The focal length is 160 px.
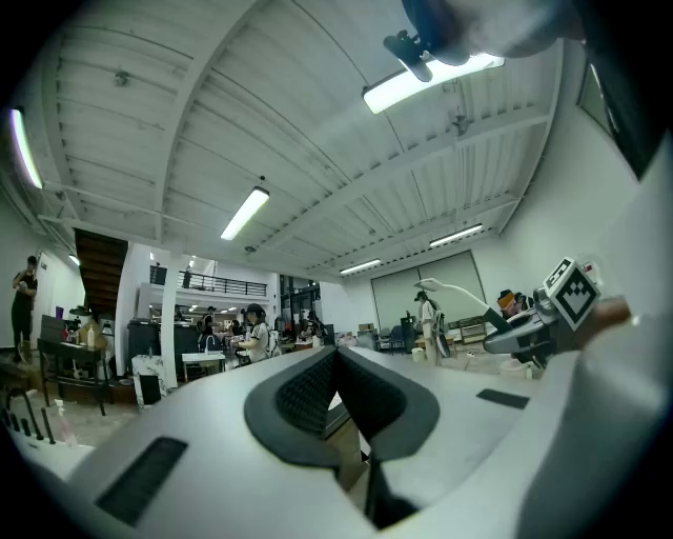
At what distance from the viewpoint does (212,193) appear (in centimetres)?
166.9

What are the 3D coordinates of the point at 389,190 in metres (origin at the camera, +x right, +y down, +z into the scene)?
(0.777, -1.153, 2.098)

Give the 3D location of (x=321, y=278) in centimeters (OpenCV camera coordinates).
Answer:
(-45.8, 27.7, 499.6)

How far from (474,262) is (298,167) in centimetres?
530.7

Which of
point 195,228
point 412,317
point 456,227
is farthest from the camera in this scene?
point 412,317

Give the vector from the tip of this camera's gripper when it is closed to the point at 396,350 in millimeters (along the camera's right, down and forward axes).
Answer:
(1911, 2471, 4401)

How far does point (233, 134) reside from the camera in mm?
1065

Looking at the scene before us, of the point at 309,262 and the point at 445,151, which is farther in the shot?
the point at 309,262

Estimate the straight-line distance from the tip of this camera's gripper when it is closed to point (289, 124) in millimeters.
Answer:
1750

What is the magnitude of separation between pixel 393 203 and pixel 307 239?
1795 mm

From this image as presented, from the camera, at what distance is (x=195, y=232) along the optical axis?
7.553 feet

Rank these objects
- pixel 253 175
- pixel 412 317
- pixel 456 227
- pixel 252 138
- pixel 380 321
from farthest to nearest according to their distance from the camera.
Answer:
pixel 380 321, pixel 412 317, pixel 456 227, pixel 253 175, pixel 252 138

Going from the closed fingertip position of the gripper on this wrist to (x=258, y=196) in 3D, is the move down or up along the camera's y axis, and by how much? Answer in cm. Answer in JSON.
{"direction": "up", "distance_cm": 84.0}

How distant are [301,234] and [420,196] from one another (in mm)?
2212

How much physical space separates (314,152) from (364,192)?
0.755 m

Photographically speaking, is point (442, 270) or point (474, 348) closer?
point (474, 348)

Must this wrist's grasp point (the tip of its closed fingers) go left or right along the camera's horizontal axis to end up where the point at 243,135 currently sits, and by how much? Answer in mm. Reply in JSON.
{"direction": "left", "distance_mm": 875}

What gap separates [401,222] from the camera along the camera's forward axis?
2.970 metres

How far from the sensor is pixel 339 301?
5567 millimetres

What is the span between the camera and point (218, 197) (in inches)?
69.32

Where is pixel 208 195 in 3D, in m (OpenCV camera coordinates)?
(-1.690, -0.992, 1.675)

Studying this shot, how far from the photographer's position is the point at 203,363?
1.989m

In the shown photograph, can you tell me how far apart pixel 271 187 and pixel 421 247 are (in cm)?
427.9

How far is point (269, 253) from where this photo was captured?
11.759 feet

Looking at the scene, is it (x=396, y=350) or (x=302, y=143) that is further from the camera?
(x=396, y=350)

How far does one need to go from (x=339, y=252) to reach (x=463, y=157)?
3161mm

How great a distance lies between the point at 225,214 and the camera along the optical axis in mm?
2104
